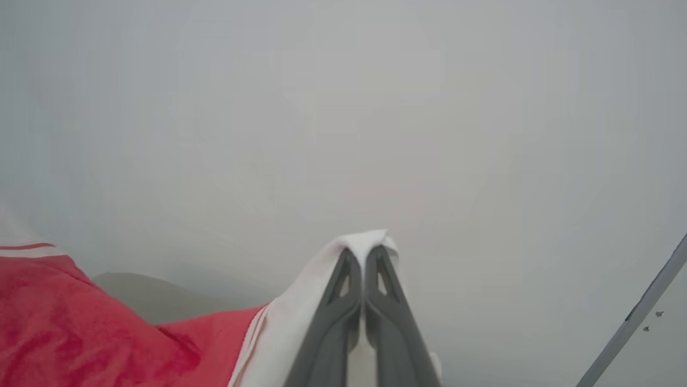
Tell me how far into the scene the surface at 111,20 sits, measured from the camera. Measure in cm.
Close to 58.6 centimetres.
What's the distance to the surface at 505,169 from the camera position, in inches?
Maybe 17.5 inches.
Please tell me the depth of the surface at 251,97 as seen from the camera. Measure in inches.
Approximately 21.6 inches.
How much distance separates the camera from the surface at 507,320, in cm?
That's 54.9 centimetres.
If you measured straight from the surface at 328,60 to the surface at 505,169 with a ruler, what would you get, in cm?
Somewhere around 30.0 centimetres.
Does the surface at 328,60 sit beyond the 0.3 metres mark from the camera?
Yes.
